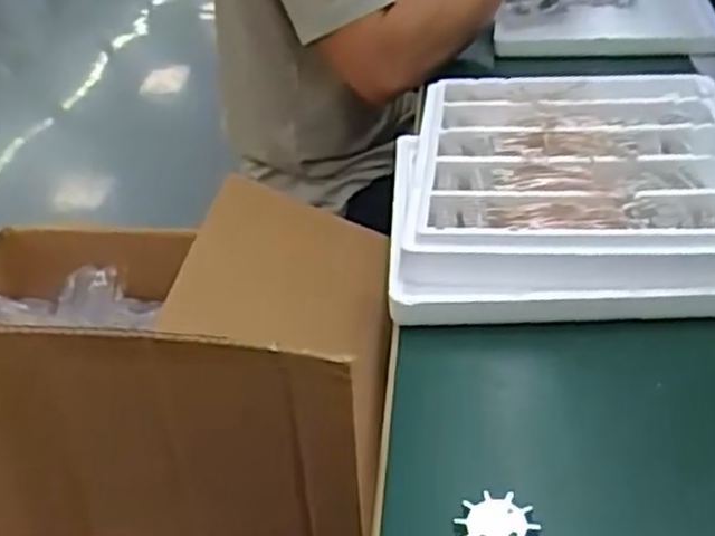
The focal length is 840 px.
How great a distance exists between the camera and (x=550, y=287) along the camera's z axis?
1.806 ft

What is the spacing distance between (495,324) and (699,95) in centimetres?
30.4

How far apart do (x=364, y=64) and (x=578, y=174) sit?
0.397 meters

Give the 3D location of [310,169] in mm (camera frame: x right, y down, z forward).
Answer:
(-62, -130, 1114)

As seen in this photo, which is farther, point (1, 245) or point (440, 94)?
point (1, 245)

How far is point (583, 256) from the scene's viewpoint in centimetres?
54.3

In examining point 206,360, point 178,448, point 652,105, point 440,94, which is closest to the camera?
point 206,360

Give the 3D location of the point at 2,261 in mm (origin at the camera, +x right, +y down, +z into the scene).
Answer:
(-385, -7, 935)

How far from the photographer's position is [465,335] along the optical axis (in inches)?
22.07

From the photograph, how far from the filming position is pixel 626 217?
55.7 cm

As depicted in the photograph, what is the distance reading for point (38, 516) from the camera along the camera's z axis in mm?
577

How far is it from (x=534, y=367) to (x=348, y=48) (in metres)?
0.483

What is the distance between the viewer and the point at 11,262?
93.3 centimetres

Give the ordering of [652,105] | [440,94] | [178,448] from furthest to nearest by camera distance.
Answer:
[440,94]
[652,105]
[178,448]

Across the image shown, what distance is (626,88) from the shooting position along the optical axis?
0.723 meters

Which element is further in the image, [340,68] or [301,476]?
[340,68]

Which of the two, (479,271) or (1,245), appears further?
(1,245)

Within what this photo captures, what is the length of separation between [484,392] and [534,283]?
8.4 cm

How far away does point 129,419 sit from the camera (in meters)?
0.520

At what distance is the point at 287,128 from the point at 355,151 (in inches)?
4.24

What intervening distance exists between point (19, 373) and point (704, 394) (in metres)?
0.432

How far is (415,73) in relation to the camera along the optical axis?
0.950m

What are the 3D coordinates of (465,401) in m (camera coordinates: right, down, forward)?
(0.074, 0.092, 0.575)
